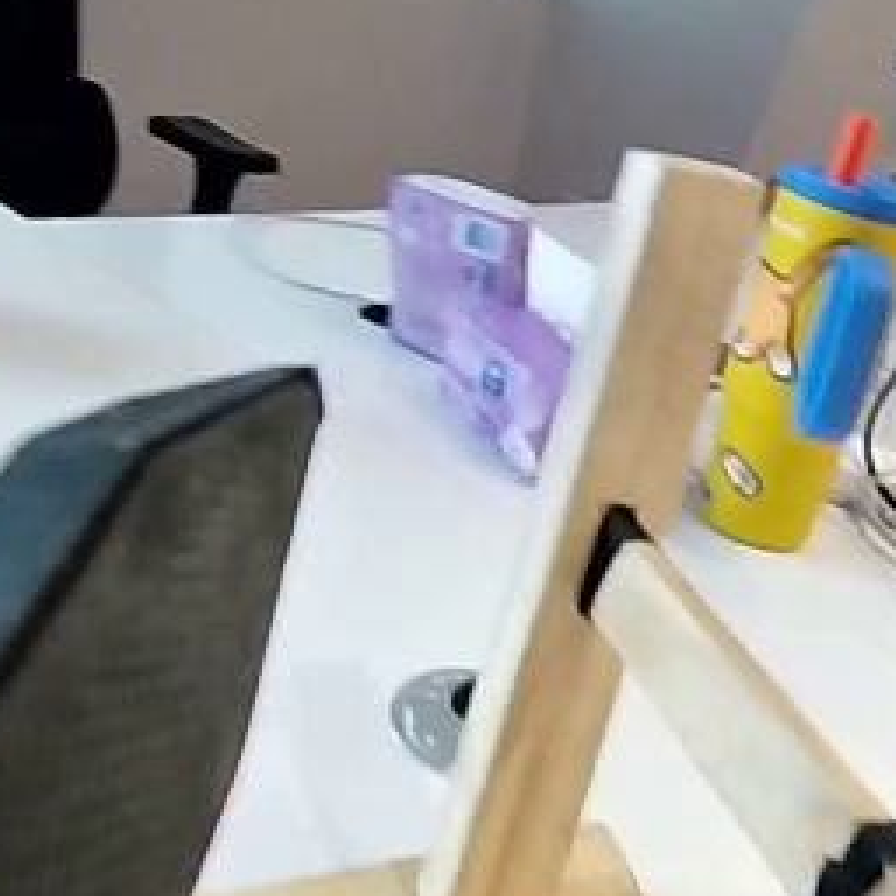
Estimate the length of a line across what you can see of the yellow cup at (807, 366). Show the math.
True size ~ 20.5 cm
Endpoints: (755, 545), (862, 182)
Apparent size = sqrt((862 - 755)**2 + (545 - 182)**2) = 378 px
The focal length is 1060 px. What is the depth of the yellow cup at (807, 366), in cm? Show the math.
Distance = focal length * true size / apparent size = 1060 * 20.5 / 378 = 57.5 cm
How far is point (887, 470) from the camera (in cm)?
70.9
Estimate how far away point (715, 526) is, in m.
0.599
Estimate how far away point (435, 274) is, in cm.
70.1
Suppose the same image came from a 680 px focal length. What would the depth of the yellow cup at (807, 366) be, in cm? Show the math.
Distance = focal length * true size / apparent size = 680 * 20.5 / 378 = 36.9 cm
